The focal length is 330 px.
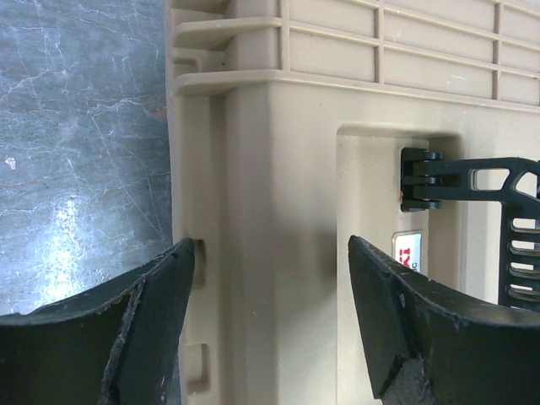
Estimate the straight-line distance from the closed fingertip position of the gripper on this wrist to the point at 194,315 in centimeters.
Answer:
4.7

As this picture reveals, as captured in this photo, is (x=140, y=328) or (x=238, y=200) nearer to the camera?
(x=140, y=328)

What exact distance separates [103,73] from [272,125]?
233 millimetres

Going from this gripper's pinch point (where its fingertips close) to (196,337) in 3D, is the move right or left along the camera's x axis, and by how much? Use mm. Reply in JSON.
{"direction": "left", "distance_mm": 34}

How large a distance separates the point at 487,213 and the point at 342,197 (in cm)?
10.3

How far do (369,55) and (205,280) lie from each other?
13.1 centimetres

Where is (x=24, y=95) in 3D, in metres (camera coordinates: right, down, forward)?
(-0.204, -0.088, 0.266)

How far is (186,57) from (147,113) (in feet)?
0.606

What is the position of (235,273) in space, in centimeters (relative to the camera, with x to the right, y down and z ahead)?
(-1.7, 3.1, 14.6)

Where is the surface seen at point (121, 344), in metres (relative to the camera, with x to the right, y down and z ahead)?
(-0.037, 0.034, 0.079)

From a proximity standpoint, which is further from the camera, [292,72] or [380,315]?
[292,72]

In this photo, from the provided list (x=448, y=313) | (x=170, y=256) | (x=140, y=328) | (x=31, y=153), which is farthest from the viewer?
(x=31, y=153)

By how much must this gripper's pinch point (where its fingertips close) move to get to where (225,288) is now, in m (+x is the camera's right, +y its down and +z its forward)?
(-0.021, 0.020, 0.004)

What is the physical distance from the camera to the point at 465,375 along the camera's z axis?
6.1 cm

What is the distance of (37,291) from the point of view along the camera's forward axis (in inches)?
10.91

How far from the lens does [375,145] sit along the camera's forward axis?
0.185m

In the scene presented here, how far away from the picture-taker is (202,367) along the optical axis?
0.154 m

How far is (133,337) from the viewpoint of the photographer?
0.086 metres

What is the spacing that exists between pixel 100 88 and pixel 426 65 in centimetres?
26.2

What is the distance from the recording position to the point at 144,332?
0.093m

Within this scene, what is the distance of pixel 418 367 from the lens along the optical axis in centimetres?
7.7

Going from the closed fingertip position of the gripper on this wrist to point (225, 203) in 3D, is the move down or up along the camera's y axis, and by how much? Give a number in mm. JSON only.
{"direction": "up", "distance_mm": 20}

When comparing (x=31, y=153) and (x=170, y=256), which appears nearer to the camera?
(x=170, y=256)

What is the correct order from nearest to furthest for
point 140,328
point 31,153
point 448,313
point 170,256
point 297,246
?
point 448,313, point 140,328, point 170,256, point 297,246, point 31,153

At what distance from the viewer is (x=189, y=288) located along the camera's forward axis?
0.141 metres

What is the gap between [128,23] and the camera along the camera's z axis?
0.295m

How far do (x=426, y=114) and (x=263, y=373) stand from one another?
152 mm
